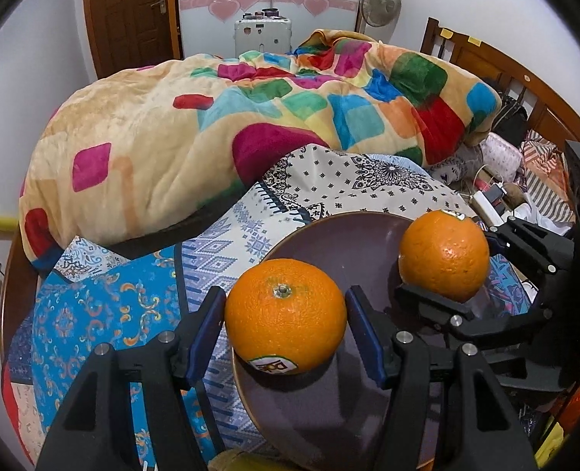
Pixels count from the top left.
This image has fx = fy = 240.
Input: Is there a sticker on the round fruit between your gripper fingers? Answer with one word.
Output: Yes
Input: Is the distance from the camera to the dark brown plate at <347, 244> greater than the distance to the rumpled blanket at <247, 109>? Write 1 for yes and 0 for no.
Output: 0
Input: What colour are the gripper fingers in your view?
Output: The gripper fingers are black.
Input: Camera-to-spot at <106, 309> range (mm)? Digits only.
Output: 144
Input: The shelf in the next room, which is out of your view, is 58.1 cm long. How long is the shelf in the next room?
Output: The shelf in the next room is 58.1 cm long.
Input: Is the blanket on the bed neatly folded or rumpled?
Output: Rumpled and bunched up
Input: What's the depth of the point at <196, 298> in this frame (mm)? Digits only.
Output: 161
